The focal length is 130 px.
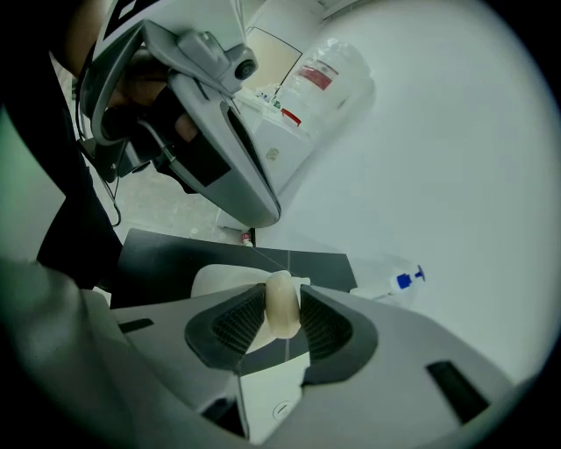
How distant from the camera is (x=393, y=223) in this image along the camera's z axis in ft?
0.936

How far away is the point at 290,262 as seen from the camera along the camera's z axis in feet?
0.797

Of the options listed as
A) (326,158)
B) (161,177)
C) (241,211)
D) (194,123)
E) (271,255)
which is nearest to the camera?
(194,123)

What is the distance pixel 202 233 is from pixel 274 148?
2.849 ft

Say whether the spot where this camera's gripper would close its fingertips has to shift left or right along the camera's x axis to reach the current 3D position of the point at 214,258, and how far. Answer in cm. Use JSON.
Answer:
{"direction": "left", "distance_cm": 8.7}

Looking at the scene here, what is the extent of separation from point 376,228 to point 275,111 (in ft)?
2.350

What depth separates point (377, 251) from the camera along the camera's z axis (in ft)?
1.006

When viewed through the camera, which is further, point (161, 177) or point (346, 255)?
point (161, 177)

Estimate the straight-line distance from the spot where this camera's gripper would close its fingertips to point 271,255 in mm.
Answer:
122

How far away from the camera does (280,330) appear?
9.0 cm

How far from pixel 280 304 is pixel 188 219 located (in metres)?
1.185

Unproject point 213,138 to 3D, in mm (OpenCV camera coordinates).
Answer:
(-30, -37, 49)

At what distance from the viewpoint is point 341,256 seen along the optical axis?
1.170ft

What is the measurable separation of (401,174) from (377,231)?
177mm

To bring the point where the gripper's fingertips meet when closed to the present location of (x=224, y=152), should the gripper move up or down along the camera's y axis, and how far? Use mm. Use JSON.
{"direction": "up", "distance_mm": 85}

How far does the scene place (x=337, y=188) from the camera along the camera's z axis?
466 millimetres

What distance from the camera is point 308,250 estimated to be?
0.528 metres

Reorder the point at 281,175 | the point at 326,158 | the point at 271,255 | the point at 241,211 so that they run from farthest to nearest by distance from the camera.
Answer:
the point at 281,175 > the point at 326,158 > the point at 271,255 > the point at 241,211

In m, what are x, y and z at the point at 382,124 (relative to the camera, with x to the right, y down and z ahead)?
(0.349, -0.335, 0.325)

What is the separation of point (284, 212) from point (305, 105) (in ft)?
1.799

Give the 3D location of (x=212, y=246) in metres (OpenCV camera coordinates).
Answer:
(-0.099, 0.037, 0.178)

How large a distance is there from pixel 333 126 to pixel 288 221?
20.69 inches

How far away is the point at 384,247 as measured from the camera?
0.293 m

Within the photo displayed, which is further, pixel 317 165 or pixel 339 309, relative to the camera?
pixel 317 165

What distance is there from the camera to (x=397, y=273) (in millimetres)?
250

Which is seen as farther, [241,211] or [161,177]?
[161,177]

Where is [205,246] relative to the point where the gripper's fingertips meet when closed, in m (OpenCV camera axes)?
(-0.101, -0.017, 0.065)
